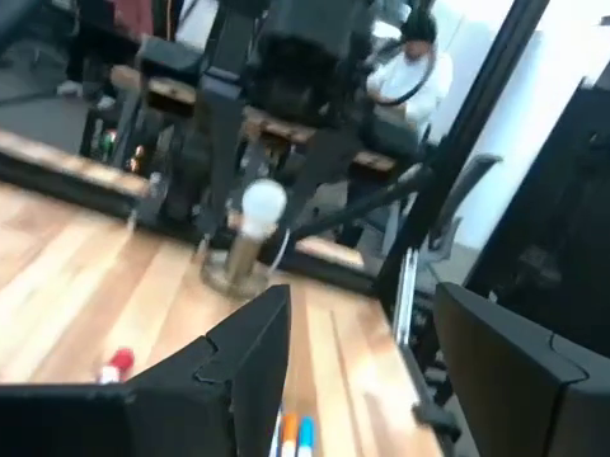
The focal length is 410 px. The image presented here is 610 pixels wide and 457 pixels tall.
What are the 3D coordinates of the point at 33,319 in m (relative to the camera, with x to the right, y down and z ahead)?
(-0.254, 0.085, 0.397)

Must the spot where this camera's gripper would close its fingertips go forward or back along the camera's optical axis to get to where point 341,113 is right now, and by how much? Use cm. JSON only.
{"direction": "forward", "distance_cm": 15.9}

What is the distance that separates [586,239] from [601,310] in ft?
1.33

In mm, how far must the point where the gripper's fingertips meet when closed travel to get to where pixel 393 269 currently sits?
591

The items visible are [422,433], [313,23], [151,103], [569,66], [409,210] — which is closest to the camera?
[313,23]

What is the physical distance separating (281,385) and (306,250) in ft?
2.11

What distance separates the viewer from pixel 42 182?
613 mm

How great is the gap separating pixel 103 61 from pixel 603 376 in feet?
15.13

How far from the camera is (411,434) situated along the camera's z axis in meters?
0.44

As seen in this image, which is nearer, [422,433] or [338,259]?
[422,433]

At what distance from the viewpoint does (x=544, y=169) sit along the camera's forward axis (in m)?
2.62

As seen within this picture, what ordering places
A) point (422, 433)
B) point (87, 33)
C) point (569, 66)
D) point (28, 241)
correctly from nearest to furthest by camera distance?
point (422, 433) → point (28, 241) → point (569, 66) → point (87, 33)

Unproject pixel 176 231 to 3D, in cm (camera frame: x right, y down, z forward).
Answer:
(-19.1, 0.5, 62.4)

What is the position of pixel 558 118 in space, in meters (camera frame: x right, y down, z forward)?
(1.699, -0.738, 2.650)

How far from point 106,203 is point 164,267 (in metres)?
0.15

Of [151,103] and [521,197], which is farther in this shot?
[521,197]

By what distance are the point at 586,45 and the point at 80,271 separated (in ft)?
12.72

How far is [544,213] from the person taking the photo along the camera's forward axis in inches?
98.56

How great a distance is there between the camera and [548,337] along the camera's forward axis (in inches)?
2.82

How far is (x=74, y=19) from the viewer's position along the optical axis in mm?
3813

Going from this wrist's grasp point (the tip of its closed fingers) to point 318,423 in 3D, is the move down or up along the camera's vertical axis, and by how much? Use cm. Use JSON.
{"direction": "down", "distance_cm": 17.4}

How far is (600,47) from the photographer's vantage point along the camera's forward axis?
10.004 feet

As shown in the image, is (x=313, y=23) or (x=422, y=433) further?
(x=422, y=433)

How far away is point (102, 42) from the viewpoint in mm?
3878

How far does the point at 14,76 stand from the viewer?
12.767 ft

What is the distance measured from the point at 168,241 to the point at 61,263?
0.16m

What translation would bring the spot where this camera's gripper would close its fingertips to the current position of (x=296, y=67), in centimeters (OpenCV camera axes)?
(-2.1, -11.9, 14.6)
